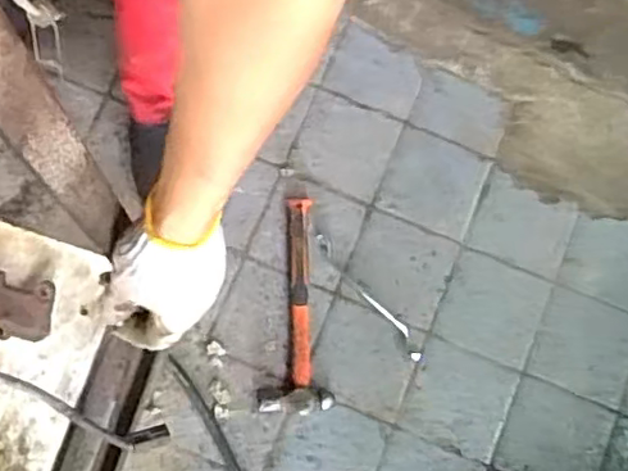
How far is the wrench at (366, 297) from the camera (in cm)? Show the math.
Edge pixels: (313, 237), (423, 358)
True span across the line of sight ≈ 25.2 cm
Span in pixels = √((423 - 313)² + (358 - 237)²) = 164 px
Focal length ≈ 750 px
Depth = focal length × true span / span in pixels = 750 × 25.2 / 164 = 115.2 cm
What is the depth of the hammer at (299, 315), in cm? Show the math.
Edge pixels: (295, 194), (295, 412)
True span across the line of sight ≈ 33.0 cm
Span in pixels = 412 - 194 = 218 px
Depth = focal length × true span / span in pixels = 750 × 33.0 / 218 = 113.5 cm
